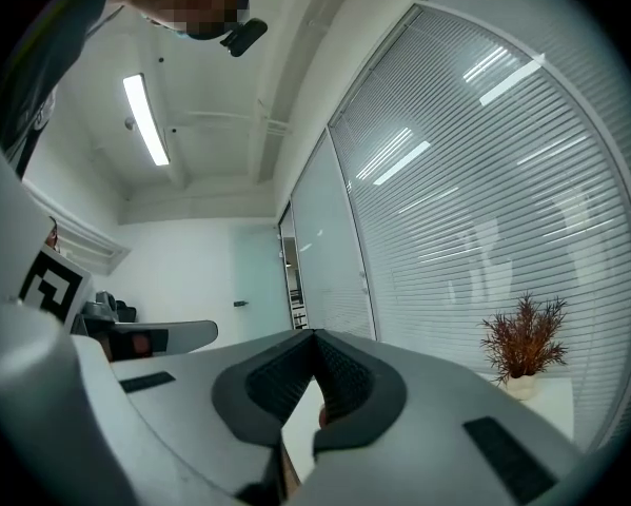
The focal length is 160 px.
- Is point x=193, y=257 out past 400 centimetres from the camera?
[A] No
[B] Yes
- [A] No
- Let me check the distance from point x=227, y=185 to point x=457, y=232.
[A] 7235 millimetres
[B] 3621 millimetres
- [B] 3621 millimetres
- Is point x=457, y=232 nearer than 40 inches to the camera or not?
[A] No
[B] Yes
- [B] Yes
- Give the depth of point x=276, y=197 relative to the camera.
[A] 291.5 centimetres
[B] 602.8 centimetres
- [A] 291.5 centimetres
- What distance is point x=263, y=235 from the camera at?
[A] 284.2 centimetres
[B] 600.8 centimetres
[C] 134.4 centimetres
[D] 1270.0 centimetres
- [A] 284.2 centimetres
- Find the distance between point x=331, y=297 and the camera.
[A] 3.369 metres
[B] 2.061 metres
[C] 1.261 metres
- [C] 1.261 metres
